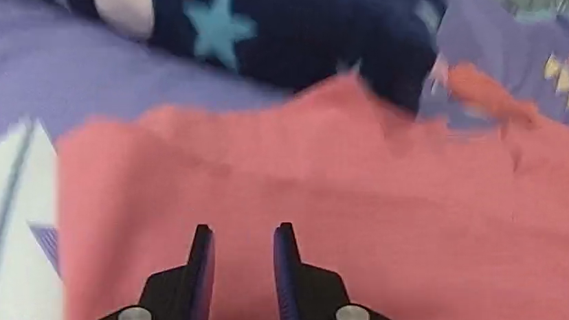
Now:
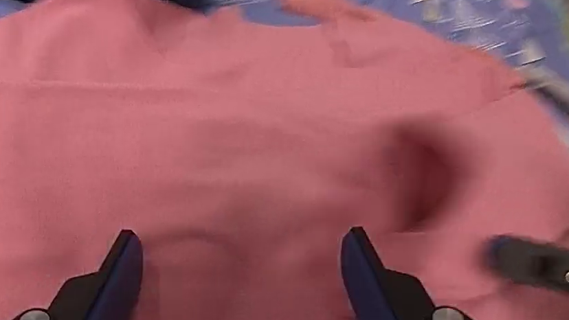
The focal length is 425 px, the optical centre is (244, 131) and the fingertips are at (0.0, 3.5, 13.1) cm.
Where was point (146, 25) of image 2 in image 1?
[384, 130]
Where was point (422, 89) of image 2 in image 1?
out of view
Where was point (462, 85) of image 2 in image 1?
out of view
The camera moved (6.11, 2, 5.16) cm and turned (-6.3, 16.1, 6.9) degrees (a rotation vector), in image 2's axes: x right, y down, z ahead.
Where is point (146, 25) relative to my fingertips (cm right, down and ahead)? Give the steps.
Match in image 1: (384, 130)
Lens distortion: too large to triangulate
Depth: about 20.1 cm
Right of the camera: about -4.8 cm
Down from the camera: about -5.2 cm
From the fingertips = (right, down, depth) - fingertips = (-4.8, -5.2, 20.1) - (0.0, 3.5, 13.1) = (-4.8, -8.7, 7.0) cm
Would the fingertips close on that exact spot? no
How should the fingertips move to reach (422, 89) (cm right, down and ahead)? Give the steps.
Match in image 1: out of view, so can't triangulate
Depth: about 28.4 cm
Right of the camera: about 12.8 cm
Down from the camera: about -3.0 cm
From the fingertips = (right, down, depth) - fingertips = (12.8, -3.0, 28.4) - (0.0, 3.5, 13.1) = (12.8, -6.5, 15.3) cm
Would the fingertips close on that exact spot? no
